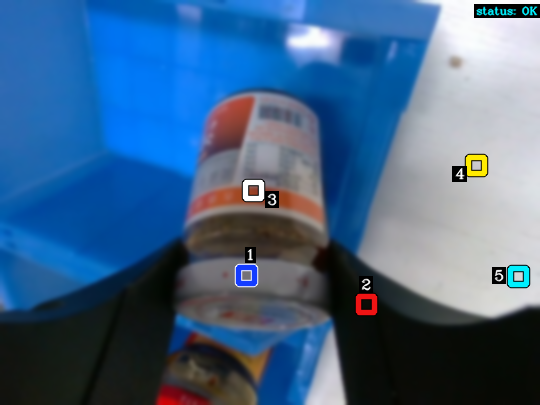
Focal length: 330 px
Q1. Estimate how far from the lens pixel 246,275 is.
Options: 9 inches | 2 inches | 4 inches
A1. 4 inches

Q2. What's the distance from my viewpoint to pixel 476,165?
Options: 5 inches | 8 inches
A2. 8 inches

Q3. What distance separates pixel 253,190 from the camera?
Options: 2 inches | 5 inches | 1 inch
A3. 5 inches

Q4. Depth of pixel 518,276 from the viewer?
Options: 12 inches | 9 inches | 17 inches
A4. 9 inches

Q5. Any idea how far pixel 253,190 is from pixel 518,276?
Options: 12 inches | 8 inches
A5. 8 inches

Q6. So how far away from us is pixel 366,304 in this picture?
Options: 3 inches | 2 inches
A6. 3 inches

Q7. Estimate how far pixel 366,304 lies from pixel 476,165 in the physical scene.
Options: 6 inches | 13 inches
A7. 6 inches

